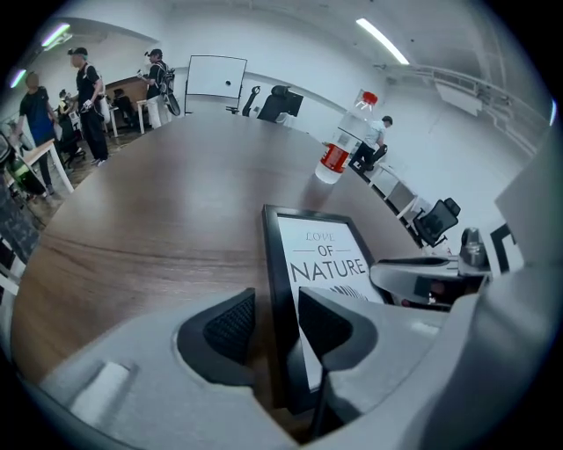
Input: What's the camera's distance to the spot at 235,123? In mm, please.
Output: 515 millimetres
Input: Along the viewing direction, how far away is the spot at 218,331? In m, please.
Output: 0.062 metres
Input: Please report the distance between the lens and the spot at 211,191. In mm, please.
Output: 178 millimetres
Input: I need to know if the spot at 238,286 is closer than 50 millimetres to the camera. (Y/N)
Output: N
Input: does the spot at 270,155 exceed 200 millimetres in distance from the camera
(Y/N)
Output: Y
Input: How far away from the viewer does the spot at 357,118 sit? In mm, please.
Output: 203 millimetres
